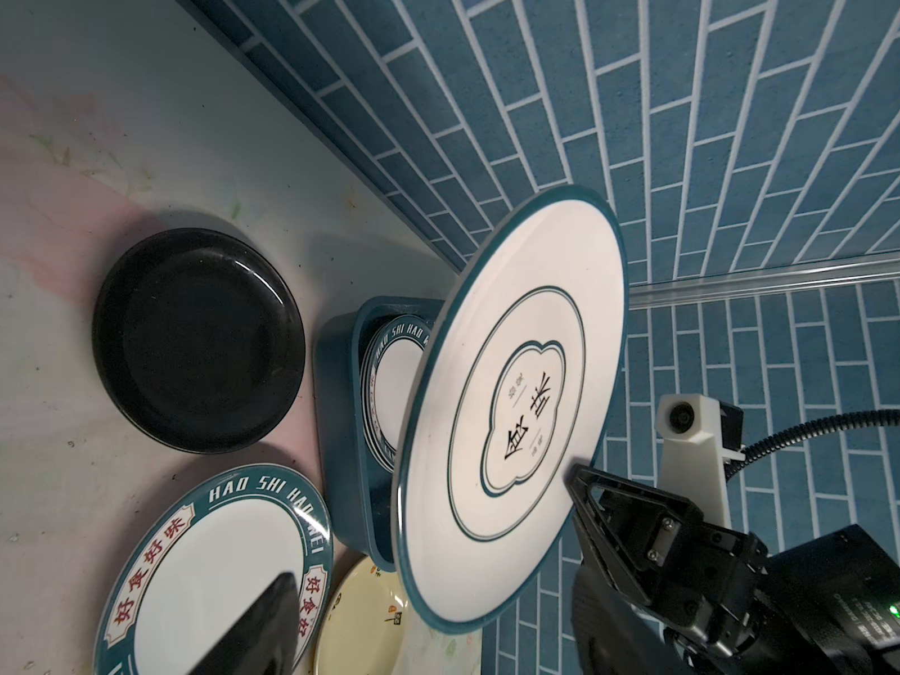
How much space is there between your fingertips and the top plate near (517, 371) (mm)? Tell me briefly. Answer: 95 millimetres from the fingertips.
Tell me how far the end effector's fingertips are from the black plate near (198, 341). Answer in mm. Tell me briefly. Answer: 254 millimetres away.
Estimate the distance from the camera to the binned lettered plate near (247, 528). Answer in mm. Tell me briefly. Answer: Roughly 304 millimetres.
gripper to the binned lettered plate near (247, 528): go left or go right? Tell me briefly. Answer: Should be left.
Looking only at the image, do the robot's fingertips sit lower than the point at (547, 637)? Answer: No.
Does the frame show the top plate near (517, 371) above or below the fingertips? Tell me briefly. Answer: In the frame, the top plate near (517, 371) is above the fingertips.
